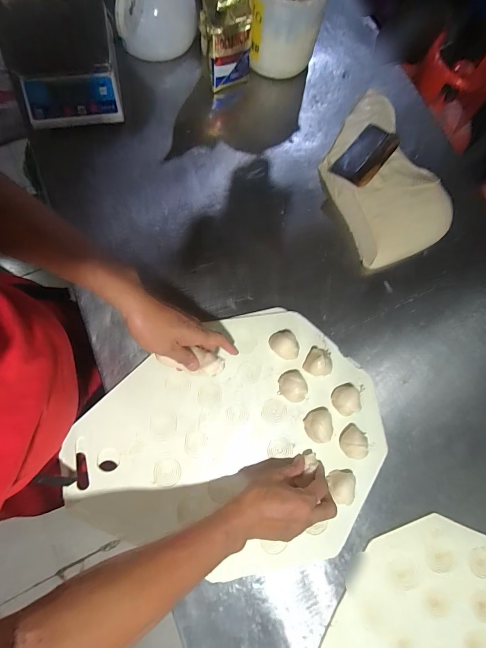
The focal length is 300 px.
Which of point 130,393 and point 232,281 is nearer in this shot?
point 130,393

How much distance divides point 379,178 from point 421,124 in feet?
1.080

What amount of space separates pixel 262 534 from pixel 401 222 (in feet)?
1.899

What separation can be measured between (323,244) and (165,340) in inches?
15.22

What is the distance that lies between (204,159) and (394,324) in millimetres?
512

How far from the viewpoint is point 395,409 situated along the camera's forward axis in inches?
21.52

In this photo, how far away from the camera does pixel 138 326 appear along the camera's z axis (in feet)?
1.239

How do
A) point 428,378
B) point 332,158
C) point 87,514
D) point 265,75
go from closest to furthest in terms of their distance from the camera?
point 87,514 < point 428,378 < point 332,158 < point 265,75

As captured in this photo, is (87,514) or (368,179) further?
(368,179)

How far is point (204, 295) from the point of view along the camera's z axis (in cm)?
57.8

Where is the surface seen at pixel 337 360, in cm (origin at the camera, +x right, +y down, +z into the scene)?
(16.9, 6.5, 54.5)

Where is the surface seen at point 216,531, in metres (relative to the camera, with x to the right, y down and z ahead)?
(-0.033, 0.258, 0.380)

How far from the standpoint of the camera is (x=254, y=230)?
61.1cm

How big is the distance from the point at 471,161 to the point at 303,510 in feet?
5.570

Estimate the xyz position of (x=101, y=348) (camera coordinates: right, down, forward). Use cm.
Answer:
(-25.2, 4.3, 54.3)

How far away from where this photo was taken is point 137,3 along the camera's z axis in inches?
25.67

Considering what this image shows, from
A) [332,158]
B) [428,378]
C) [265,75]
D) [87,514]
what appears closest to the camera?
[87,514]

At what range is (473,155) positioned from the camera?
1.378m

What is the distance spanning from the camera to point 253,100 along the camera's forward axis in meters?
0.687

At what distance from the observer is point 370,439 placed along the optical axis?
51.8 cm

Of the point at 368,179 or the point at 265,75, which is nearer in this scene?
the point at 368,179

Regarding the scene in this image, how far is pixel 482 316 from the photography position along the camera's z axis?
0.587 metres

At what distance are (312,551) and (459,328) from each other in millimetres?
472
